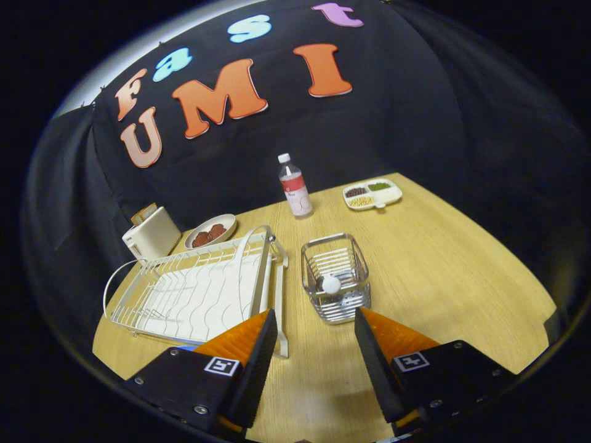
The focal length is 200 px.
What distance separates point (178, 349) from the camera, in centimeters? approximately 6.6 cm
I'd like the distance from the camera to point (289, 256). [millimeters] approximately 395 mm
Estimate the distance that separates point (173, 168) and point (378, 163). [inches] approximately 31.7 in
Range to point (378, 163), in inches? approximately 25.5 in
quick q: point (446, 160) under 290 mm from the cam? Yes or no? no
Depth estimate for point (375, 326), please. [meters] approximately 0.100 m
